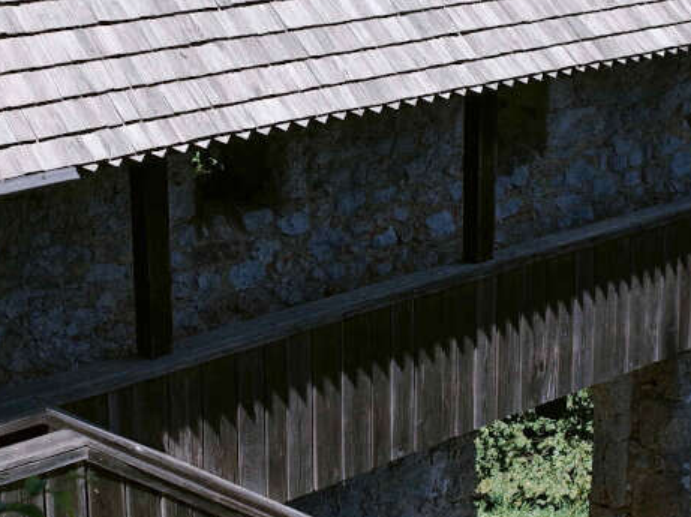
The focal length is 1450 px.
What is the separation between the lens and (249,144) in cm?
790

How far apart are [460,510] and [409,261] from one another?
2.29 metres

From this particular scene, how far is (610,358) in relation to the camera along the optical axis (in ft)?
31.2

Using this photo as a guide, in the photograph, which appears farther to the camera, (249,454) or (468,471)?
(468,471)

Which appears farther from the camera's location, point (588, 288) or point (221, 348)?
point (588, 288)

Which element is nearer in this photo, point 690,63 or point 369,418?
point 369,418

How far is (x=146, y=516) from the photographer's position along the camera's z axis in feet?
18.2

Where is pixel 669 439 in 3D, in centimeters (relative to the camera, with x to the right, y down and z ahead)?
(262, 146, 1193)

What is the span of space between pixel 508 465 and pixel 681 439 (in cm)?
616

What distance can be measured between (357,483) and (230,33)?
133 inches

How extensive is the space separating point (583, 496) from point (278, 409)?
1063 cm

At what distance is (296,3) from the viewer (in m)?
7.44

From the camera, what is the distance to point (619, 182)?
9887 mm

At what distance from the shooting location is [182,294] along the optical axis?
7.63 meters

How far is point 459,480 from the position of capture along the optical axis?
33.2ft

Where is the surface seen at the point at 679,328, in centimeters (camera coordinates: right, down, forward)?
(228, 47, 1000)

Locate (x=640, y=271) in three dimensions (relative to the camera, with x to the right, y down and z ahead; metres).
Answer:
(1.93, 0.08, 9.55)

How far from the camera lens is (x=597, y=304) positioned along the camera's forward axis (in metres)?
9.30

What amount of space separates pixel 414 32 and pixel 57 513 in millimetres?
3460

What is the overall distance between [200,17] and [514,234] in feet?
10.1

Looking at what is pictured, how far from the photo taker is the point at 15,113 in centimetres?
617
